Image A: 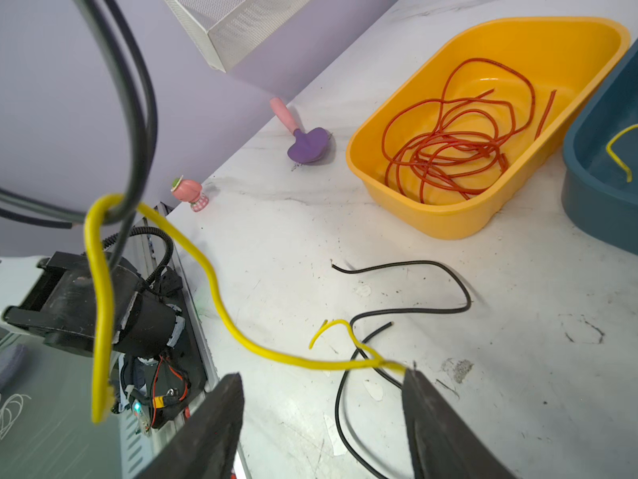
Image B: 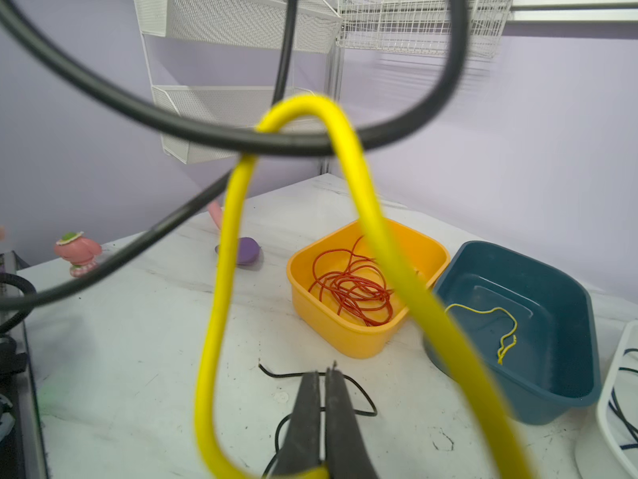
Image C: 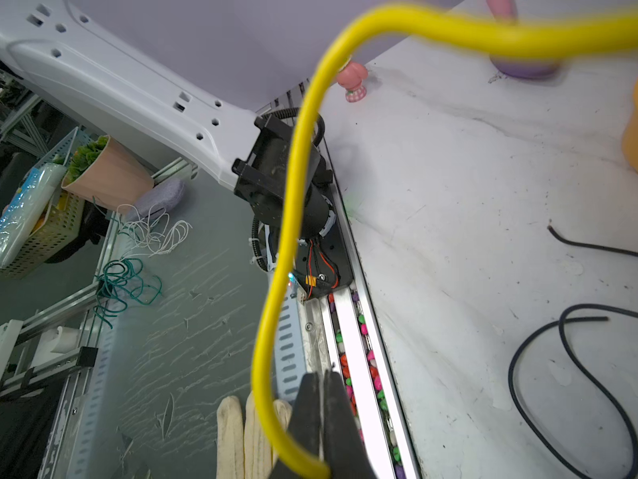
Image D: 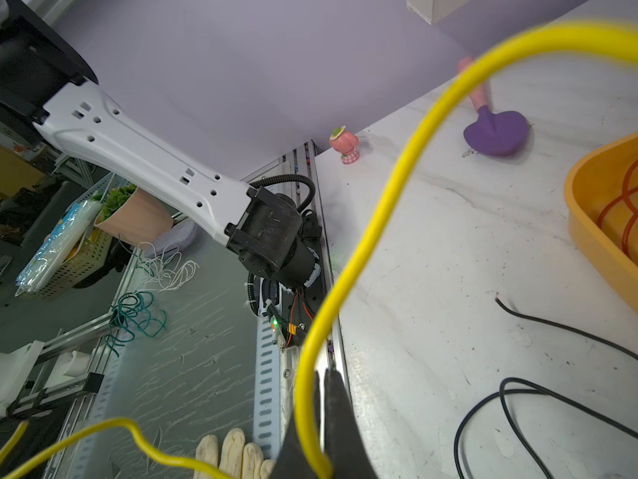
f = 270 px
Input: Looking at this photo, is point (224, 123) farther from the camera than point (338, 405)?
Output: yes
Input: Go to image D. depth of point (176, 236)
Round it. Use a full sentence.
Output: Looking through the camera, point (176, 236) is about 61 centimetres away.
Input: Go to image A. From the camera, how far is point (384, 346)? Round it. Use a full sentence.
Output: The camera's distance to point (384, 346) comes out to 24 centimetres.
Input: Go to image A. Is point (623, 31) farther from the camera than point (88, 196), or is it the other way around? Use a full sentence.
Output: Of point (623, 31) and point (88, 196), the one with the larger depth is point (88, 196).
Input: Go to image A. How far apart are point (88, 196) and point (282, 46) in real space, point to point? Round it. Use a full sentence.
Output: The 3D distance between point (88, 196) and point (282, 46) comes to 46 centimetres.
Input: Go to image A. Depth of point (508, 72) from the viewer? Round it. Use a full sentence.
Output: Relative to the camera, point (508, 72) sits at a depth of 32 centimetres.
